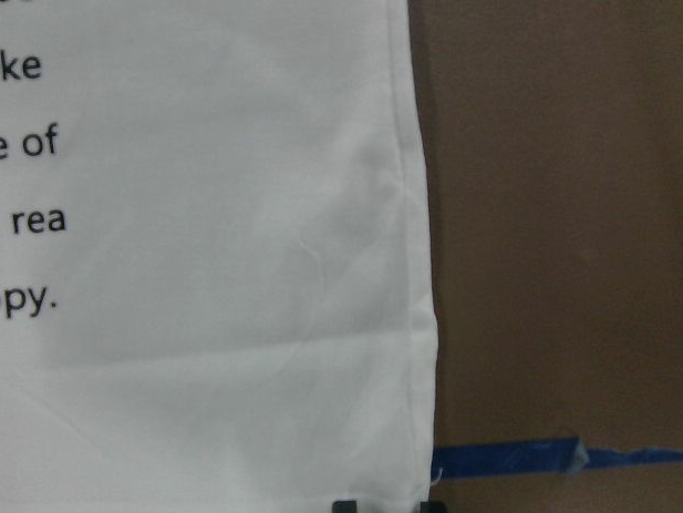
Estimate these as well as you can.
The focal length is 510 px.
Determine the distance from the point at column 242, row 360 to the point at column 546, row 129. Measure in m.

About 0.112 m.

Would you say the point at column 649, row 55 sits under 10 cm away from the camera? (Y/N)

N.

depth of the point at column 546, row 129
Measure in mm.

About 148 mm.

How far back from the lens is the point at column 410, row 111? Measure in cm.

About 14.7 cm.

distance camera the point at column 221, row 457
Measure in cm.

About 15.6 cm.

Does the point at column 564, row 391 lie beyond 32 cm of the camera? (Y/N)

N.

